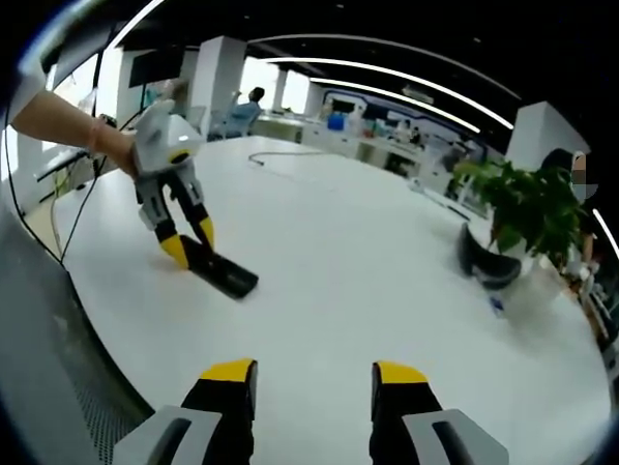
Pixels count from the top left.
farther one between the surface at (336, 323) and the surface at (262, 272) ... The surface at (262, 272)
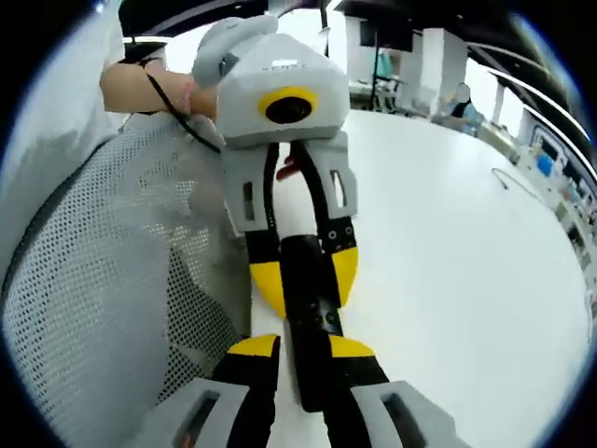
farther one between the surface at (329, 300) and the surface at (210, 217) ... The surface at (210, 217)
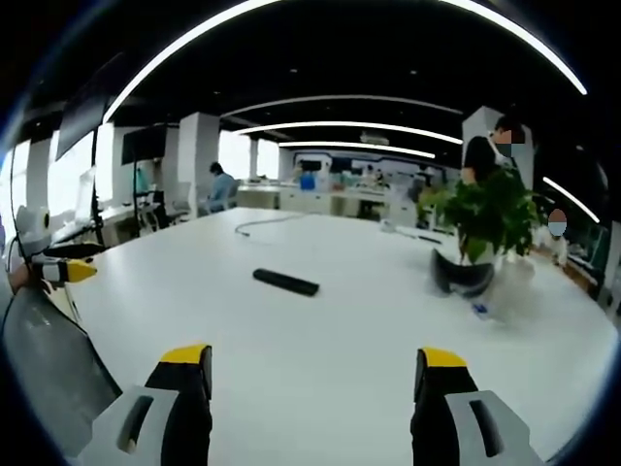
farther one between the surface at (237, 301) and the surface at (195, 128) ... The surface at (195, 128)
